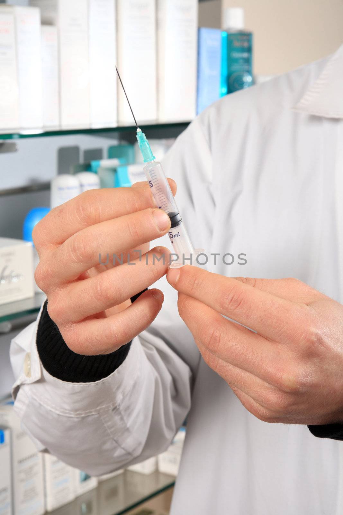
How much distance separates the camera from the black knit sweater cuff at (72, 360)? Use centimetres. Just the number.
47.1

For this photo, is the surface at (268, 407) or the lab coat sleeve at (111, 400) closer to the camera?
surface at (268, 407)

Can you tell if the syringe is more than 20 cm away from the camera?
yes

Depth of the surface at (108, 370) from the viewer? Use centimetres. Just the number.
48.1

how far between the syringe at (165, 201) and the black knit sweater cuff at (72, 360)
Use centimetres. Just the number.
11.1

How distant is the lab coat sleeve at (111, 400) from the surface at (108, 370)? Use centimetres. Just the number.
2.7

